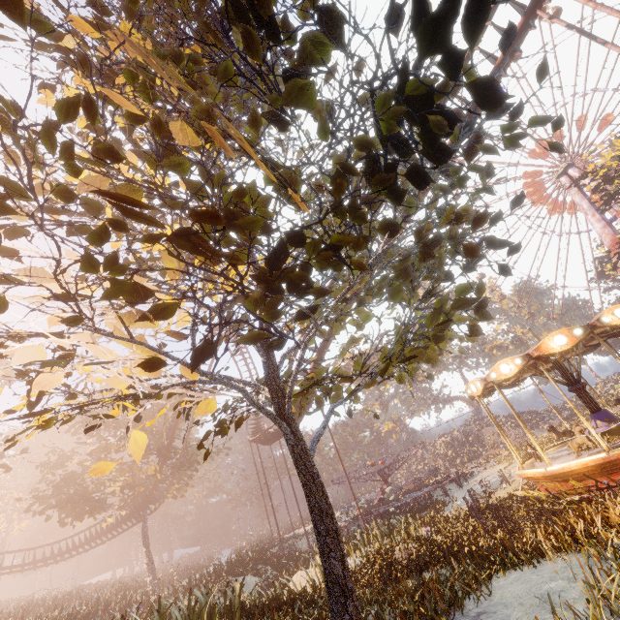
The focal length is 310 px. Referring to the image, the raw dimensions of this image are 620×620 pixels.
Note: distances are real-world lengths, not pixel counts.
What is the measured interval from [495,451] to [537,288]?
1806 inches

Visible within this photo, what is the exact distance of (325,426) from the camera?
3.01 metres

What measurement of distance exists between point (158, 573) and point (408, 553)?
2225 inches

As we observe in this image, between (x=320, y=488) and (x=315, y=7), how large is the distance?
303cm

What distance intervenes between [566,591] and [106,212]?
7410 millimetres

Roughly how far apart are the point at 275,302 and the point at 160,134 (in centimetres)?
103

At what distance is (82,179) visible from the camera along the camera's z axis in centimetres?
198

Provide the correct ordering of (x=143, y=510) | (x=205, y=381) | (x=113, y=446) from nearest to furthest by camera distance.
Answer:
1. (x=205, y=381)
2. (x=113, y=446)
3. (x=143, y=510)

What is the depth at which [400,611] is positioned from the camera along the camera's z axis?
15.3 feet

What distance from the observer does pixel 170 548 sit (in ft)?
233

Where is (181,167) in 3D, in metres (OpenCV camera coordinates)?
(-0.59, -0.66, 1.42)

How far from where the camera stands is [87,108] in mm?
1021

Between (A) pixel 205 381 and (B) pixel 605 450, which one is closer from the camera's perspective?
(A) pixel 205 381

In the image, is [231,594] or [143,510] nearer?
[231,594]

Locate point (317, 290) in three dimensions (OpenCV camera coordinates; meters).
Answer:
(0.05, -0.12, 1.95)

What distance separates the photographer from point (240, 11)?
5.31 feet

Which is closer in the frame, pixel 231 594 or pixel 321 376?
pixel 321 376

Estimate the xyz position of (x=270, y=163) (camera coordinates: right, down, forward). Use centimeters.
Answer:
(-19, -72, 152)

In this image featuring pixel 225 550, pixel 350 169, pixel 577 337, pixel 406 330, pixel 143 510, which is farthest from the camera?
pixel 225 550

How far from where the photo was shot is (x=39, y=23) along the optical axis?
4.58 ft

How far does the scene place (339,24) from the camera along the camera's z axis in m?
1.46

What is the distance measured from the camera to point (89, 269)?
128 cm

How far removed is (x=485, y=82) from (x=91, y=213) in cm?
264
